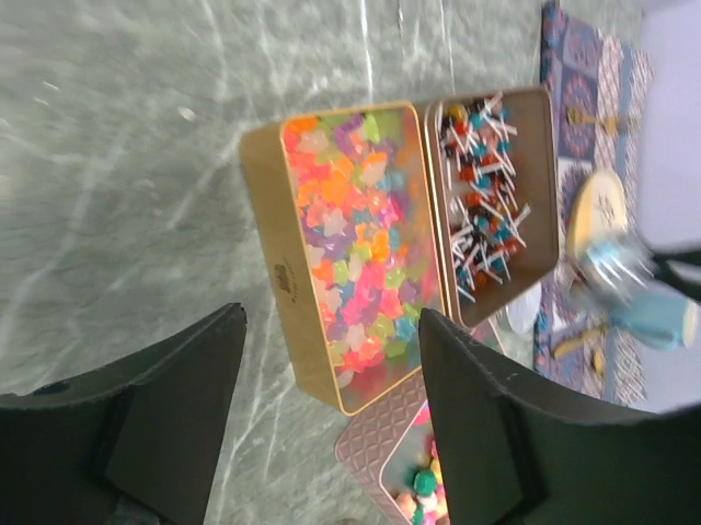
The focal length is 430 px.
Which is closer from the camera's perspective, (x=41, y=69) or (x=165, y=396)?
(x=165, y=396)

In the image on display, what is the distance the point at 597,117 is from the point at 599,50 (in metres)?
0.091

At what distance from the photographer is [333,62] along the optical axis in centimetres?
30.6

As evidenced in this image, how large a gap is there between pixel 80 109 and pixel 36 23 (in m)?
0.039

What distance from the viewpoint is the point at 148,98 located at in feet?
0.751

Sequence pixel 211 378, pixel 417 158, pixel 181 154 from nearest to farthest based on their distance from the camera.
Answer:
pixel 211 378, pixel 181 154, pixel 417 158

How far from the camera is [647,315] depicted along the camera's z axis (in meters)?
0.688

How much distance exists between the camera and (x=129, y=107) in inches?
8.79

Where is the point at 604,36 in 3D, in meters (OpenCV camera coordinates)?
(0.365, -0.327, 0.606)

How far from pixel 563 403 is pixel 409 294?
284 mm

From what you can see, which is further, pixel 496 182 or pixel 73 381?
pixel 496 182

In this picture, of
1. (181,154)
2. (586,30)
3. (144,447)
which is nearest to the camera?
(144,447)

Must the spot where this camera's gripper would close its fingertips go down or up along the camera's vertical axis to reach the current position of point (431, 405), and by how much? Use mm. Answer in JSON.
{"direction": "down", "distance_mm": 27}

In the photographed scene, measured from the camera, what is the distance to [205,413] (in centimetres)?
11.0

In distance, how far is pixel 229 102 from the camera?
0.259 m

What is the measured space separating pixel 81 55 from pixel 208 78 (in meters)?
0.064

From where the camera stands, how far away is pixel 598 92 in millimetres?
613

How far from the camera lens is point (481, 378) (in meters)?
0.086

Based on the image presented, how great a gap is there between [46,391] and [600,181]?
27.82 inches

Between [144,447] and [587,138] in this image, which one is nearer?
[144,447]

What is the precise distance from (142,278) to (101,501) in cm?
18.4

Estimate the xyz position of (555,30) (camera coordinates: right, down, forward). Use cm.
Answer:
(24.4, -27.8, 50.0)

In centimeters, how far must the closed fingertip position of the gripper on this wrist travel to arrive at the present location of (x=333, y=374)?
12.8

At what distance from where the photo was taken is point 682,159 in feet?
2.390

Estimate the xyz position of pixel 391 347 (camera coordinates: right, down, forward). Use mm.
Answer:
(34, 66, 343)

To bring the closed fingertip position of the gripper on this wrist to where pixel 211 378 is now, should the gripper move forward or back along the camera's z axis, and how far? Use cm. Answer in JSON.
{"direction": "back", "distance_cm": 3.5}

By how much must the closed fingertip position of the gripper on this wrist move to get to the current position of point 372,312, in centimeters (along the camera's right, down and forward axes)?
(2.4, 1.9, 18.2)
